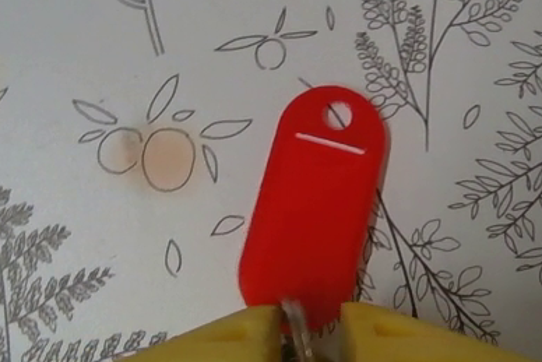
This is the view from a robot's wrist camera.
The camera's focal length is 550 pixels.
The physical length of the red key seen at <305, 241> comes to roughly 4 cm.
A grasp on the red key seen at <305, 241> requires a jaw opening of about 2 cm.
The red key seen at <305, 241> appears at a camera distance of 10 cm.
